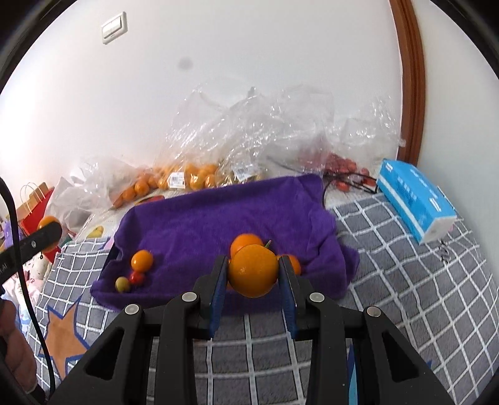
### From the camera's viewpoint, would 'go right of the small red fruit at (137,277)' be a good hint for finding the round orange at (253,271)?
yes

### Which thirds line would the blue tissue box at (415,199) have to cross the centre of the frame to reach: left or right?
left

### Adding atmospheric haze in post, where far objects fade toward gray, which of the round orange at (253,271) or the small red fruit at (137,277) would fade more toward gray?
the small red fruit

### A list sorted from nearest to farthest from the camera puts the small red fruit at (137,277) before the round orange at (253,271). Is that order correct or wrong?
wrong

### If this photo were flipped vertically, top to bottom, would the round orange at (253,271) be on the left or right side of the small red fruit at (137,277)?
right

